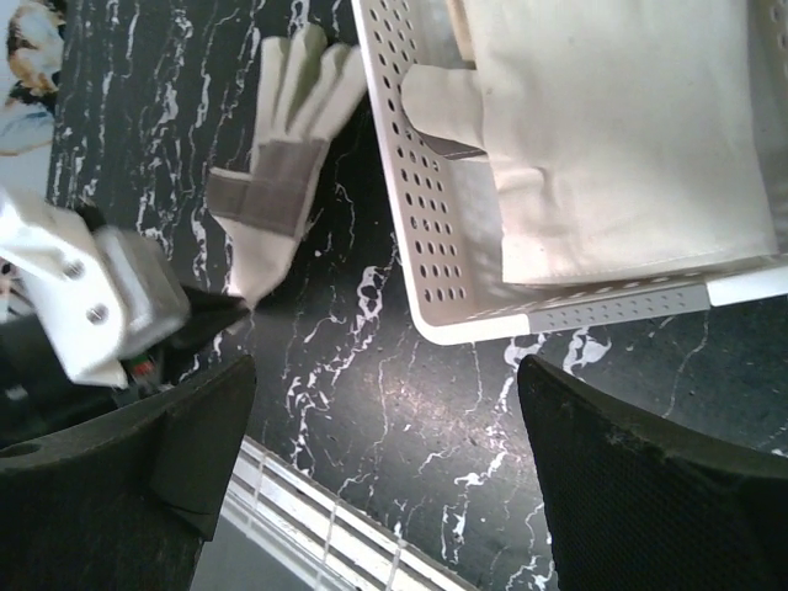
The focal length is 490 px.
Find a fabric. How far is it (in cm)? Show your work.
Position in the image: (313, 85)
Endpoints: (232, 255), (326, 38)
Size in pixels = √((326 - 232)² + (255 - 38)²) = 236 px
Physical size ≈ 19.8 cm
Depth = focal length · physical size / size in pixels = 490 · 19.8 / 236 = 41.1 cm
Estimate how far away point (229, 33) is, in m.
0.46
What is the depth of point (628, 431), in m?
0.09
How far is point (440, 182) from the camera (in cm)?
32.9
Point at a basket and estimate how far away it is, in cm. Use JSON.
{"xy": [445, 206], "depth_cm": 33.0}
